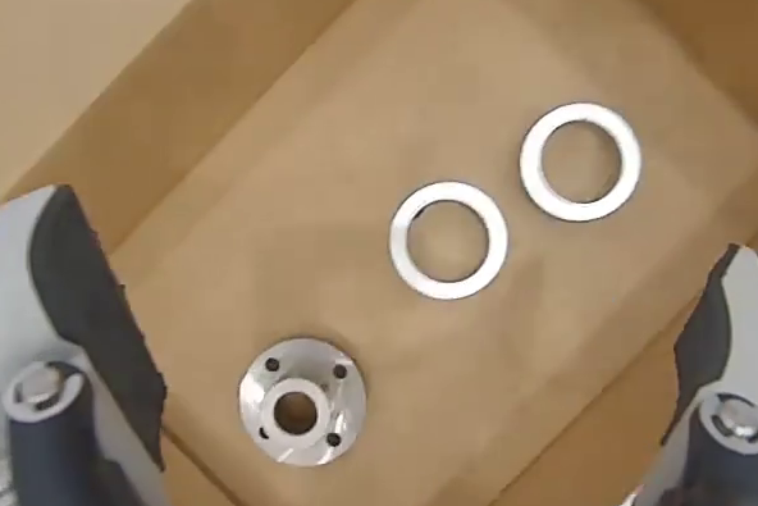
Q: How wide must the gripper open to fit around the round metal flange at 300,397? A rough figure will do.
A: 56 mm
Q: How far off is the round metal flange at 300,397 from whoever took this picture? A rough figure will do.
A: 269 mm
